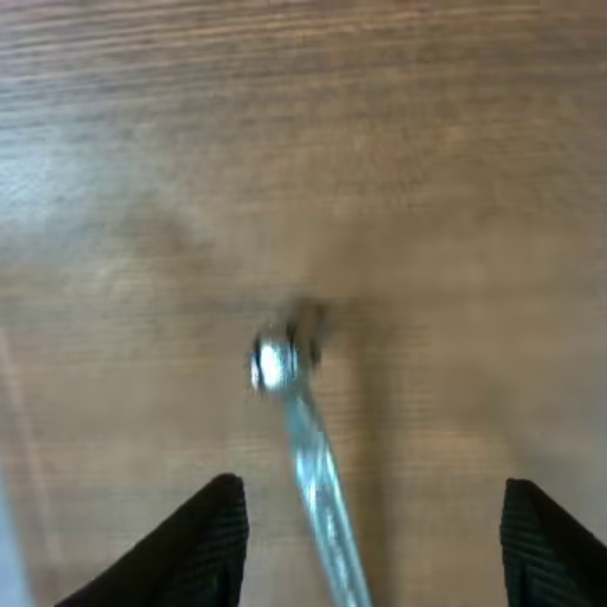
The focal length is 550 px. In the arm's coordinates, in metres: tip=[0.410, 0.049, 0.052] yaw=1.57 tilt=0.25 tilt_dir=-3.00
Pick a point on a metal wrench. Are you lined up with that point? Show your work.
Metal wrench: at (285, 354)
Going straight down, the gripper lands at: (381, 383)
Gap right in the image ~ -0.021 m
Gap up in the image ~ 0.017 m
Image right, in the arm's axes = (cos(yaw), sin(yaw)) = (cos(1.57), sin(1.57)) = (0.001, 1.000)
Image up, in the arm's axes = (-sin(yaw), cos(yaw)) = (-1.000, 0.001)
Move = gap right * image right + gap up * image up = -0.021 * (0.001, 1.000) + 0.017 * (-1.000, 0.001) = (-0.017, -0.021) m
Goal = tip + move = (0.410, 0.049) + (-0.017, -0.021) = (0.393, 0.028) m
Length of the move = sqrt((-0.017)**2 + (-0.021)**2) = 0.027 m
Lined up (within 0.02 m)? 0.027 >= 0.02, so no
